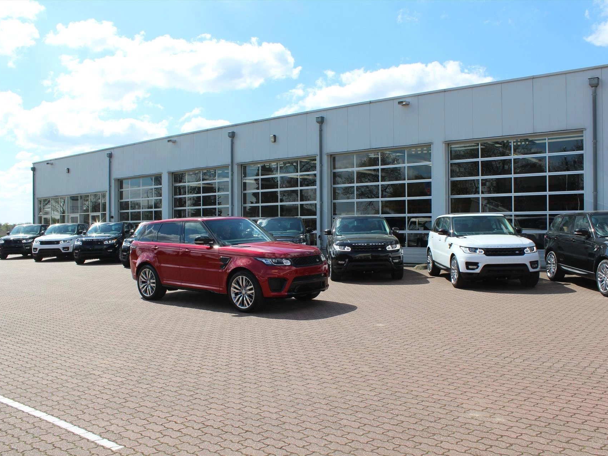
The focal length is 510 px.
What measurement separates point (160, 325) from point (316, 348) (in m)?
2.94

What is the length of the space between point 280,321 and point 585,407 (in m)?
4.79

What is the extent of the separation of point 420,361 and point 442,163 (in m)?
14.1

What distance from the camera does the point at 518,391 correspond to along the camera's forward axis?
466 centimetres

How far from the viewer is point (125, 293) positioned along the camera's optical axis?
12.0 meters

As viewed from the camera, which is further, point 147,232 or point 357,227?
point 357,227

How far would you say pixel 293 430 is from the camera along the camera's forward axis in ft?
12.7

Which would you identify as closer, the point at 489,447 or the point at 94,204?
the point at 489,447

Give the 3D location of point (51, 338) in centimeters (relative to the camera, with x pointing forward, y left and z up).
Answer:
(724, 355, -156)

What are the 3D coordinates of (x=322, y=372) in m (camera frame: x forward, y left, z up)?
(5.34, -0.20, -1.50)

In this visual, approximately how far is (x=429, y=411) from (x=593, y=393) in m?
1.61

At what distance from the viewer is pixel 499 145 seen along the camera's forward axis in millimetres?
18043

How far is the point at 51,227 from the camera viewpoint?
84.4 feet

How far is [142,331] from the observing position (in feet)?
24.9

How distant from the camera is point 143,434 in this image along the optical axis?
3857mm

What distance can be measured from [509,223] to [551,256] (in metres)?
1.42

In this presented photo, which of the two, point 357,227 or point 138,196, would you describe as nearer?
point 357,227

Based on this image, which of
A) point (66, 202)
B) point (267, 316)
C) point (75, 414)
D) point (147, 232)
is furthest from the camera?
point (66, 202)

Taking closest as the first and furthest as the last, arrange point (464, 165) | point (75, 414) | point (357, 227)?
point (75, 414) → point (357, 227) → point (464, 165)

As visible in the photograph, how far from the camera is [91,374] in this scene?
5.45 meters

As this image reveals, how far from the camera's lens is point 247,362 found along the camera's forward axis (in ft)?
19.1

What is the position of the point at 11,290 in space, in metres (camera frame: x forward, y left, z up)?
(12.86, 7.31, -1.56)

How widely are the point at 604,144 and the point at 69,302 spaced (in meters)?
15.5
